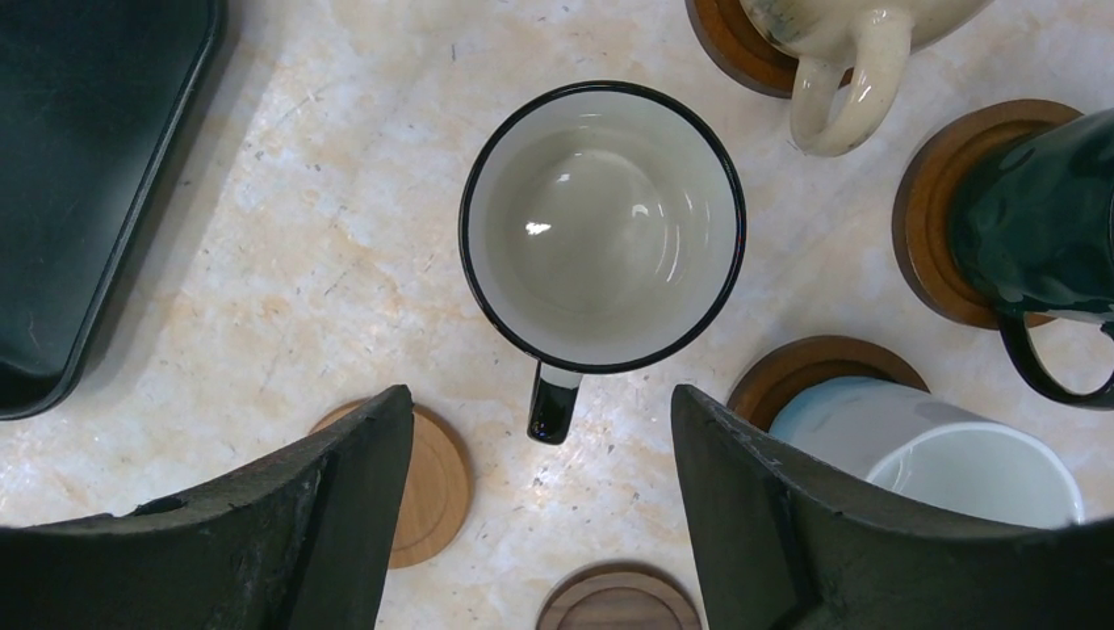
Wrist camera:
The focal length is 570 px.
> What's the actual width across the white dark-rimmed cup at pixel column 602, row 223 (centimeters)?
The white dark-rimmed cup at pixel column 602, row 223 is roughly 9.0 cm across.
> Out of the white dark-rimmed cup at pixel column 602, row 223 and the beige cup at pixel column 841, row 53, which one is the farther away?
Of the white dark-rimmed cup at pixel column 602, row 223 and the beige cup at pixel column 841, row 53, the camera is farther from the white dark-rimmed cup.
> Need depth of the dark green cup at pixel column 1038, row 223 from the camera. Measure in centimeters.
The dark green cup at pixel column 1038, row 223 appears at a camera distance of 21.9 cm.
> How far from the camera would you say the coaster is (centimeters)?
Relative to the camera, the coaster sits at a depth of 28.0 cm.
